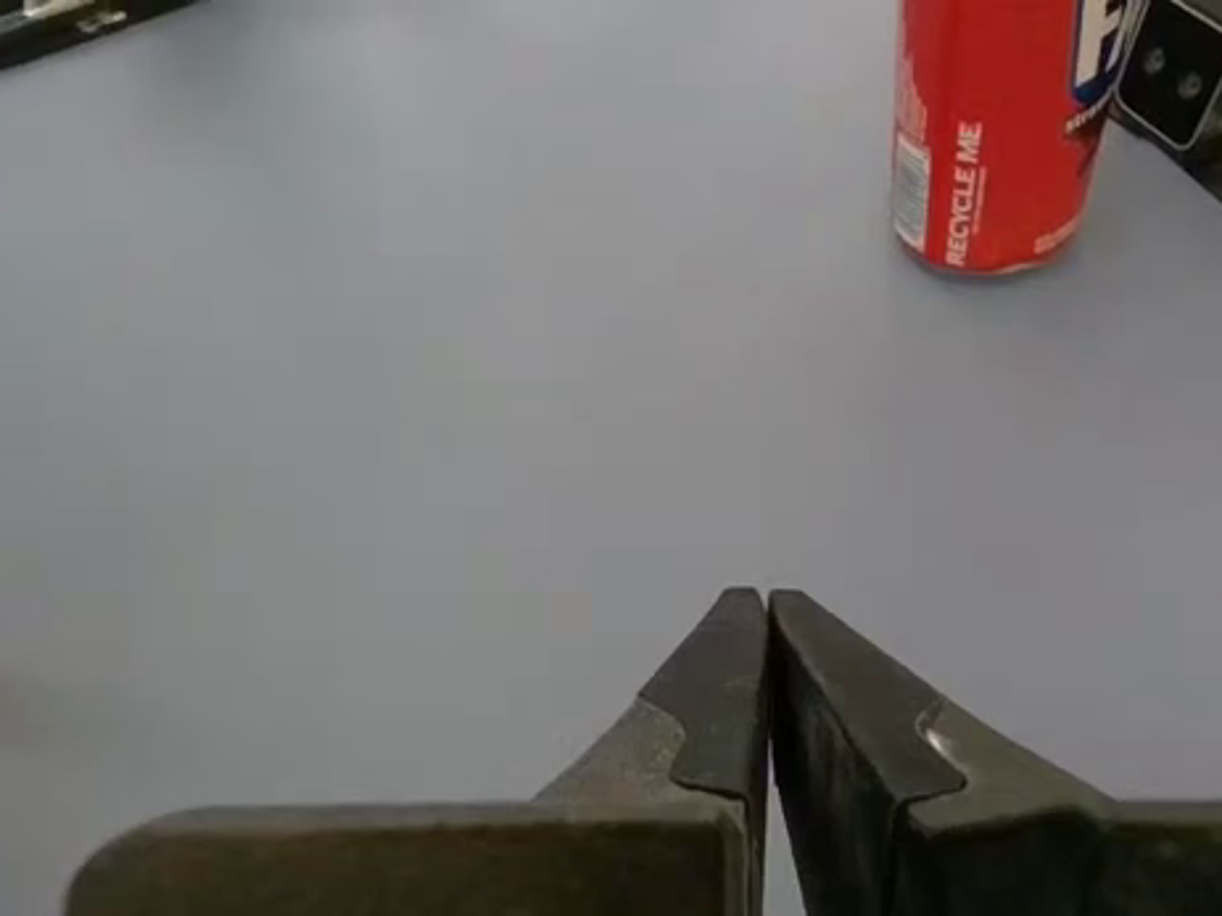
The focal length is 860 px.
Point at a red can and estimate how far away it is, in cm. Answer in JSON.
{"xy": [1006, 62], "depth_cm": 23.2}
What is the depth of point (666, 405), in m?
0.290
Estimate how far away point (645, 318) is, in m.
0.314
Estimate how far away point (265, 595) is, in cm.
27.2
